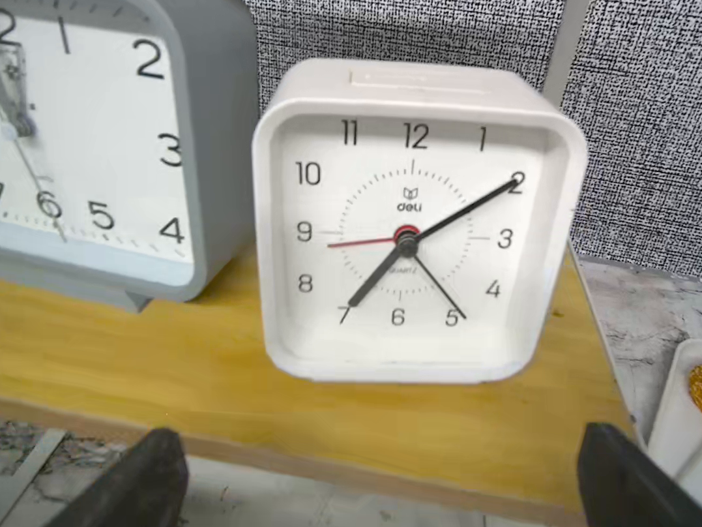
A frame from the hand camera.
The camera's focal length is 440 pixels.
What move in the plane perpendicular to the gripper's axis makes the tool tip face the dial located at (21, 83) head-on? Tell me briefly.
Answer: About 11.7 cm left and 5.8 cm up.
Distance of the small white clock located at (421, 167) from the gripper fingertips? Tell me briefly.
Answer: 6.4 cm in a straight line.
how far ahead along the gripper direction is the dial located at (21, 83)
Tell me briefly.
Answer: Roughly 7.8 cm ahead of the tips.
